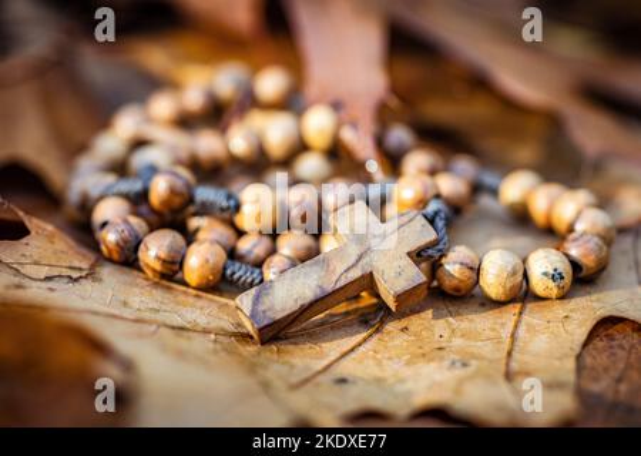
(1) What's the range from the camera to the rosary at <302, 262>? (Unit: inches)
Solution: The camera is 7.3 inches from the rosary at <302, 262>.
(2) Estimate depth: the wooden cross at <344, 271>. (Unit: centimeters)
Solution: The depth is 17.6 centimeters.
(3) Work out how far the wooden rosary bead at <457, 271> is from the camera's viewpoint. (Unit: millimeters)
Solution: I'd say 180 millimeters.
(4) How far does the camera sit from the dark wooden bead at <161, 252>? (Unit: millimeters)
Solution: Around 180 millimeters.
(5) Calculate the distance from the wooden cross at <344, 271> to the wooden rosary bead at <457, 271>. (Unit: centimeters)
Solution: Close to 1.8 centimeters.
